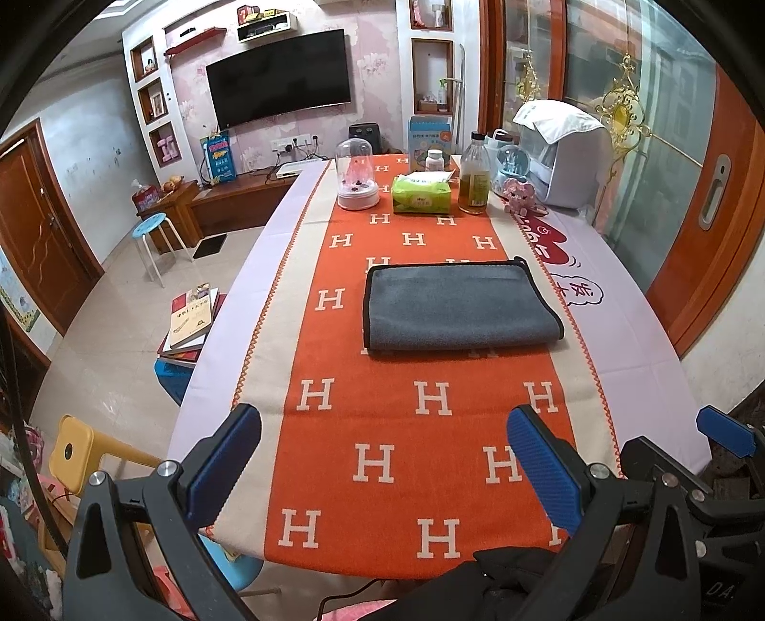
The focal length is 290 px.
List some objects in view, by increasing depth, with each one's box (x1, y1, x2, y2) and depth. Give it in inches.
- orange table runner: [209, 156, 618, 578]; 12.0 in
- gray folded towel: [363, 257, 564, 351]; 17.4 in
- white appliance: [514, 100, 613, 209]; 21.2 in
- glass bottle: [458, 132, 490, 214]; 23.2 in
- green tissue box: [391, 175, 451, 215]; 24.4 in
- clear dome container: [335, 138, 379, 211]; 26.2 in
- book: [157, 289, 226, 368]; 26.8 in
- white plastic jar: [425, 149, 445, 171]; 28.0 in
- blue stool: [154, 358, 193, 406]; 28.7 in
- book: [167, 283, 214, 349]; 29.0 in
- blue stool: [132, 213, 194, 288]; 61.9 in
- white appliance: [276, 160, 317, 179]; 76.3 in

